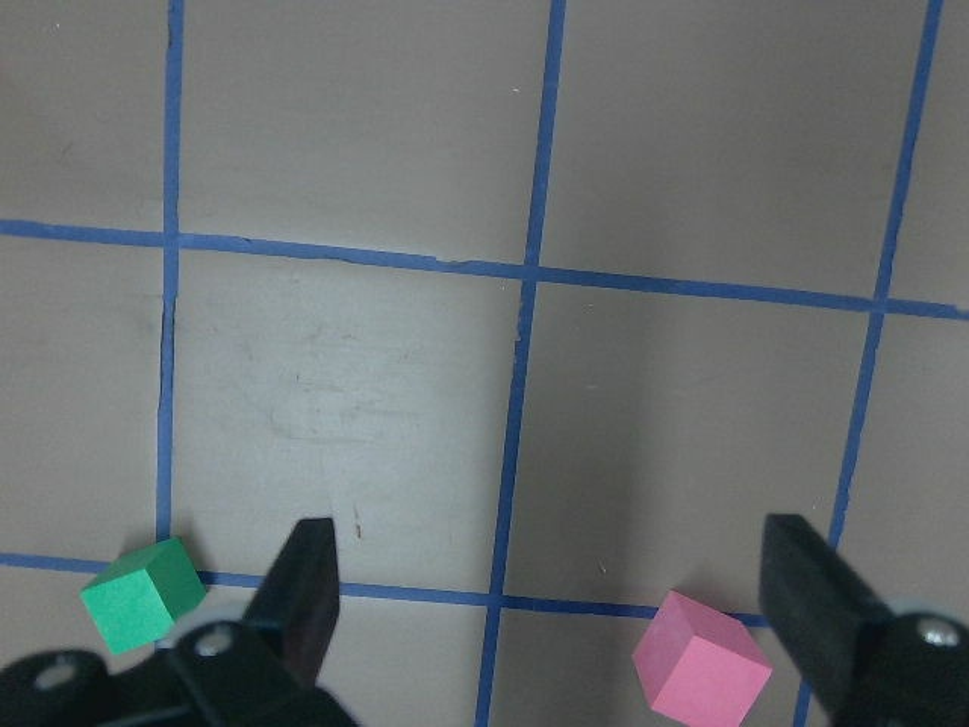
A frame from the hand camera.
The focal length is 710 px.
Which lateral direction should the end effector move to line up with the green cube seen at <149, 586>?
left

left or right: which way should the pink cube seen at <701, 667> move to be centred horizontally in the shot?
left

Would the gripper's fingertips pass the pink cube seen at <701, 667> on a forward move of 0.12 meters?
nope

